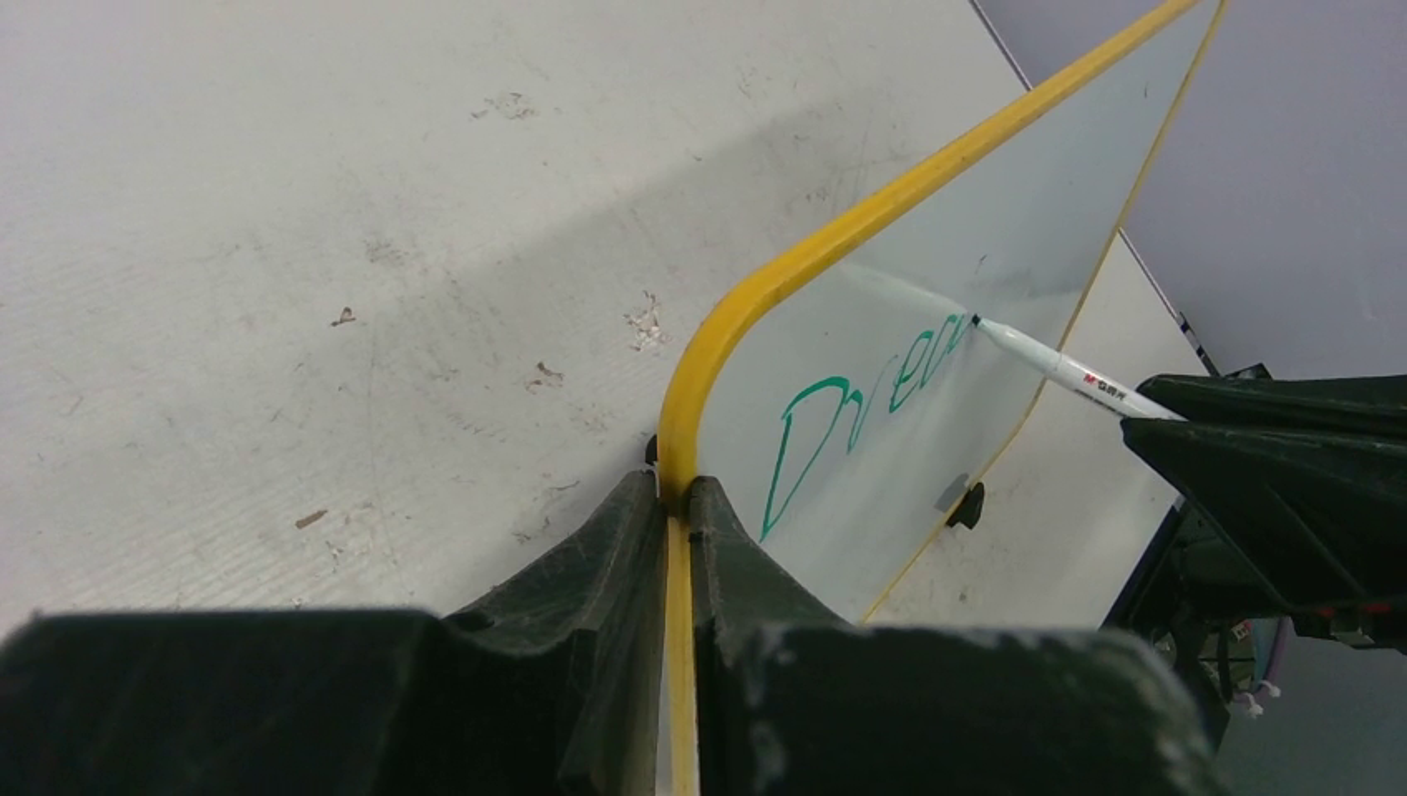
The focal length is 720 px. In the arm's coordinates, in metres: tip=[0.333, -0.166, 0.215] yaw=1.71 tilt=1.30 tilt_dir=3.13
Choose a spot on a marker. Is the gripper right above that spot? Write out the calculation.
Marker: pixel (1087, 382)
Going straight down, the gripper lands at: (468, 589)
Offset right in the image ≈ 0.157 m
Offset up in the image ≈ 0.059 m
Image right, in the arm's axes = (cos(yaw), sin(yaw)) = (cos(1.71), sin(1.71)) = (-0.139, 0.990)
Image up, in the arm's axes = (-sin(yaw), cos(yaw)) = (-0.990, -0.139)
Move = offset right × image right + offset up × image up = 0.157 × (-0.139, 0.990) + 0.059 × (-0.990, -0.139) = (-0.080, 0.147) m
Goal = tip + move = (0.333, -0.166) + (-0.080, 0.147) = (0.253, -0.019) m
Length of the move = √((-0.080)² + 0.147²) = 0.167 m
Lined up (within 0.02 m)? 0.167 ≥ 0.02, so no
